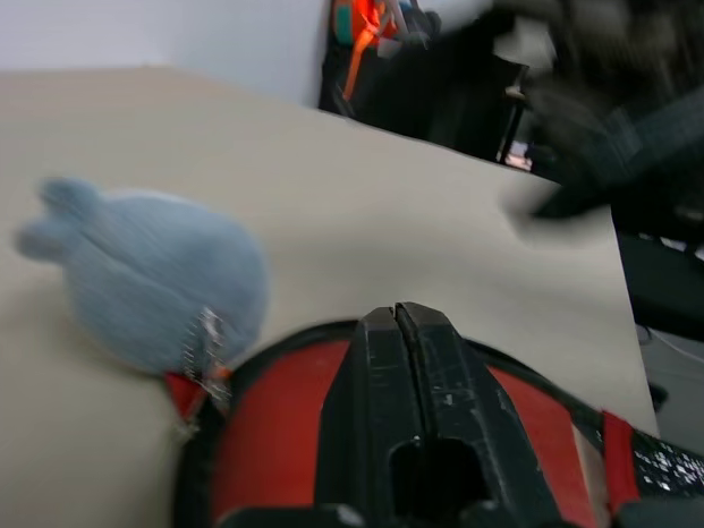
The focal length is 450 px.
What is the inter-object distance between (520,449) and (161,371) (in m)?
0.173

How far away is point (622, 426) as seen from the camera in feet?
0.688

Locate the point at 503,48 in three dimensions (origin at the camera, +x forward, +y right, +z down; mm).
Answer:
(164, 56, -80)

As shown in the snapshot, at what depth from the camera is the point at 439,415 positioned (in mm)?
60

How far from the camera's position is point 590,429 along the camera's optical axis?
20.5cm

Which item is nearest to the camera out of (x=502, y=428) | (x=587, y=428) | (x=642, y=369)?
(x=502, y=428)

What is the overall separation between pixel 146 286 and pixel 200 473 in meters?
0.074

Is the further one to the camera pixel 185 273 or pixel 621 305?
pixel 621 305

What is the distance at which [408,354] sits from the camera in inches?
2.92

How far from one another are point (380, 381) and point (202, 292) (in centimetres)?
13.8

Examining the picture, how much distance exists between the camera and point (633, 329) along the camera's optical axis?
326mm

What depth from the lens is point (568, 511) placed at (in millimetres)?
161

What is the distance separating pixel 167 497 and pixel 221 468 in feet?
0.074

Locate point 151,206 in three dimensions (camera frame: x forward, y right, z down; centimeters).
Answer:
(17.7, -8.0, -2.3)

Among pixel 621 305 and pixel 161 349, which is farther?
pixel 621 305

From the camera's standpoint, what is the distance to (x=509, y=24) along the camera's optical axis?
0.521 ft

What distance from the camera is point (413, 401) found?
0.063 meters

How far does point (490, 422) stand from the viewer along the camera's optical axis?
0.061 meters

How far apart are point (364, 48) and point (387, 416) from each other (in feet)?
3.993

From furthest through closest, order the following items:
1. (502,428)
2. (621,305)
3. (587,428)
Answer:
(621,305)
(587,428)
(502,428)

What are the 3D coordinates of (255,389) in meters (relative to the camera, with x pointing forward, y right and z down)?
(0.187, -0.041, 0.053)

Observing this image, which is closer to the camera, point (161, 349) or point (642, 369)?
point (161, 349)

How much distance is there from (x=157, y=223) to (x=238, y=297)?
0.151 ft
